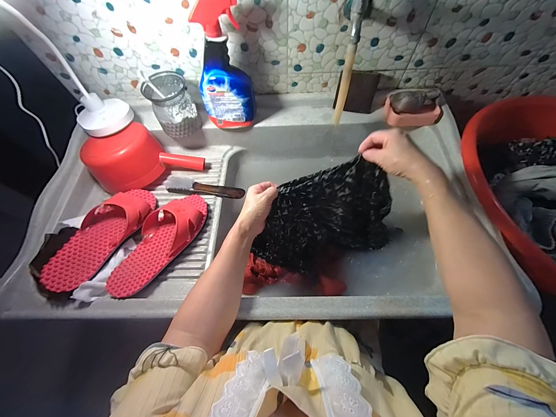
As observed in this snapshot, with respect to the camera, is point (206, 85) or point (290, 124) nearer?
point (206, 85)

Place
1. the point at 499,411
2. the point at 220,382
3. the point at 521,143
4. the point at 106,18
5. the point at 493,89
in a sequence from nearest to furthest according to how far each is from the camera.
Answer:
1. the point at 499,411
2. the point at 220,382
3. the point at 106,18
4. the point at 521,143
5. the point at 493,89

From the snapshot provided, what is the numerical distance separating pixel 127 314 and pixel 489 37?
961 mm

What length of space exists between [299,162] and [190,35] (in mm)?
429

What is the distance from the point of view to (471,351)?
23.1cm

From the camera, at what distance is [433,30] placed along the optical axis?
1.714 ft

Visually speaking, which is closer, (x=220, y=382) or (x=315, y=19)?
(x=220, y=382)

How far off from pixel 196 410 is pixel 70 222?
50.8cm

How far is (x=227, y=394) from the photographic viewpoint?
0.823 ft

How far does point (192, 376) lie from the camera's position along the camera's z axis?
0.29 m

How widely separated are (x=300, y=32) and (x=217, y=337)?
24.82 inches

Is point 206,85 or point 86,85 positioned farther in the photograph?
point 86,85

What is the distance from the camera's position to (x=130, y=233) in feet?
1.69

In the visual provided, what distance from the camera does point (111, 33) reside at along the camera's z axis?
52.1cm

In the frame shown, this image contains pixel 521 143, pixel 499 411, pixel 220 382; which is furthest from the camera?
pixel 521 143

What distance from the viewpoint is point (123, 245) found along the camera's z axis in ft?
1.69

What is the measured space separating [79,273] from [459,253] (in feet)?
2.11

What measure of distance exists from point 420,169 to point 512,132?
53.0 centimetres

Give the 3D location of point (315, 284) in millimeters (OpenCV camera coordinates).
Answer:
(93, 185, 576)

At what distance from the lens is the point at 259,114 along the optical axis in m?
0.66

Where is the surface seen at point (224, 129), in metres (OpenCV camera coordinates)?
(-0.149, -0.219, 0.652)

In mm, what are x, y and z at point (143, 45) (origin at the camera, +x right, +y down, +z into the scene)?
(-309, -375, 543)

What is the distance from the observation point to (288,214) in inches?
20.22
